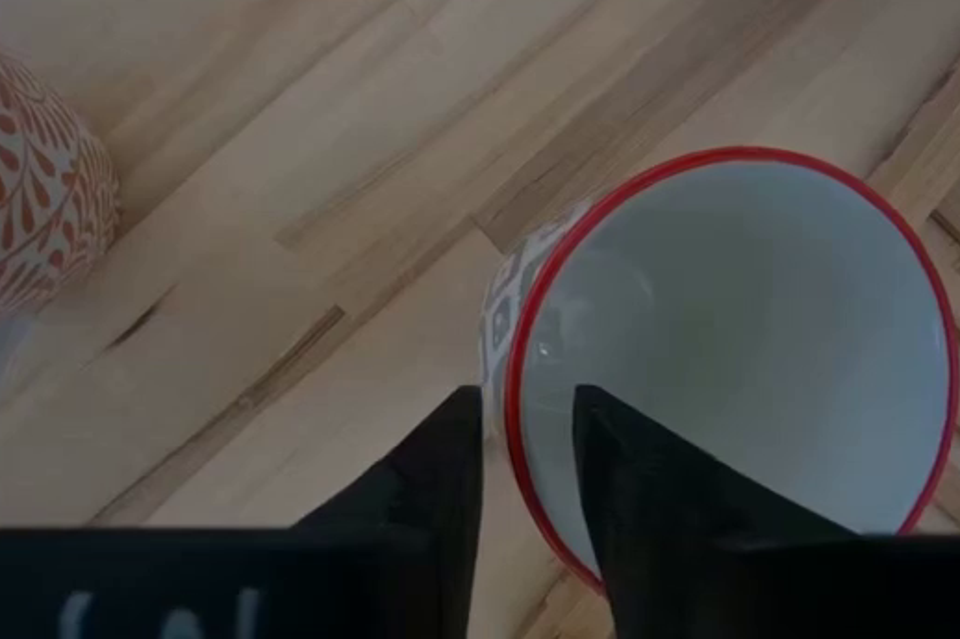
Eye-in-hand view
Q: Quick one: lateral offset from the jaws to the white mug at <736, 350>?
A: The left-right offset of the white mug at <736, 350> with respect to the end effector is 0.052 m to the right.
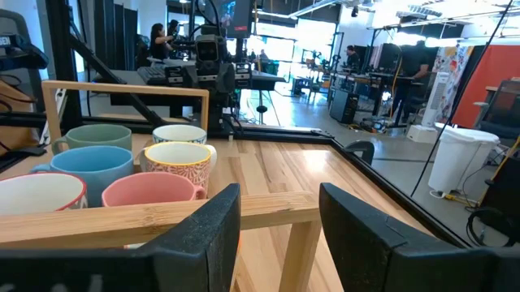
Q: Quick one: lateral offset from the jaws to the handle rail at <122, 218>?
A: The left-right offset of the handle rail at <122, 218> with respect to the end effector is 0.078 m to the left.
